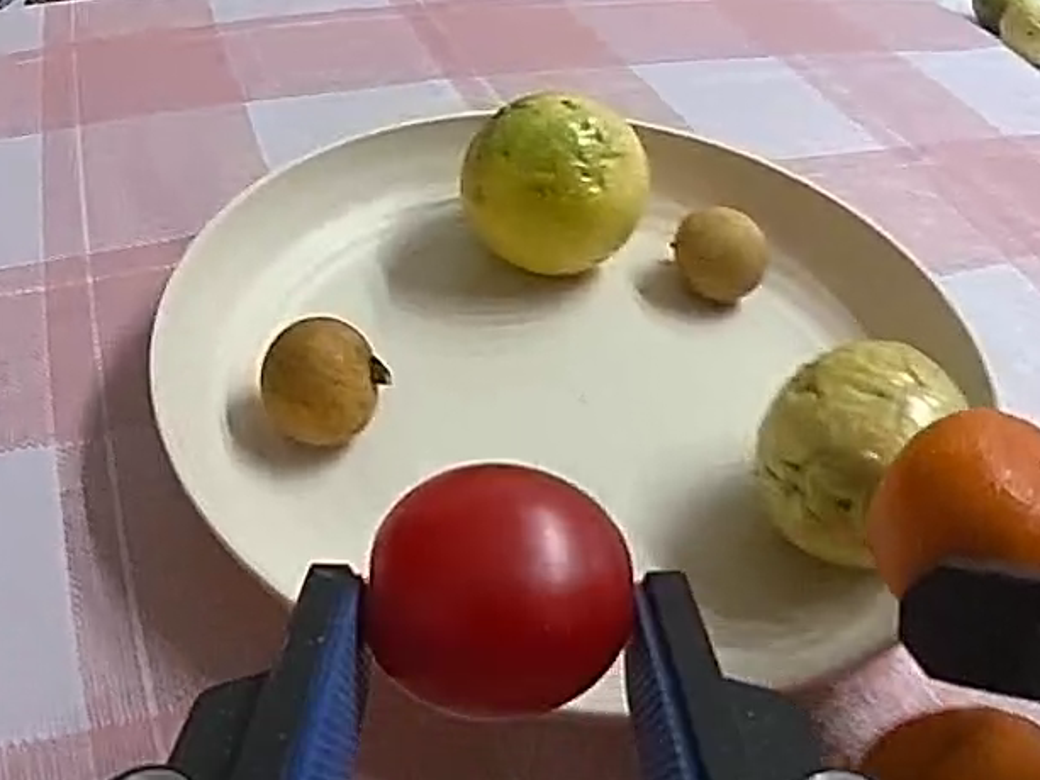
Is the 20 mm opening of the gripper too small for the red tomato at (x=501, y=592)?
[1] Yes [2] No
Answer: 1
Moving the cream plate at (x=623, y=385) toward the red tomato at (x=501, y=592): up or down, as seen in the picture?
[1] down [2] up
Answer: 1
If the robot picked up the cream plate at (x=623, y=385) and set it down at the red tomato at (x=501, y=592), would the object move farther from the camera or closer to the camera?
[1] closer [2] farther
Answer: 1
